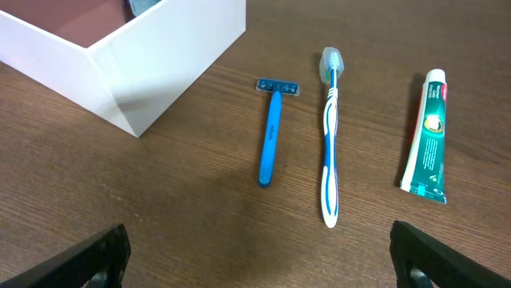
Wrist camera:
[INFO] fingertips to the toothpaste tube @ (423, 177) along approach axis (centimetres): 11
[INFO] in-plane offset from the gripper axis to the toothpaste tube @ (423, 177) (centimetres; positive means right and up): (+14, -4)
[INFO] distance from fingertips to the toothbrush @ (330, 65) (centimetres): 22
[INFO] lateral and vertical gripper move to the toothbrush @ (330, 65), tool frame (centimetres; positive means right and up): (+8, +3)
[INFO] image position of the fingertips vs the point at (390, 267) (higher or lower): higher
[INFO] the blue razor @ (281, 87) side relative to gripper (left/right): right
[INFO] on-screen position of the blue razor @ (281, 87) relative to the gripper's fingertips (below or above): above
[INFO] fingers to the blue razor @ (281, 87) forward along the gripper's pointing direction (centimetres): 19
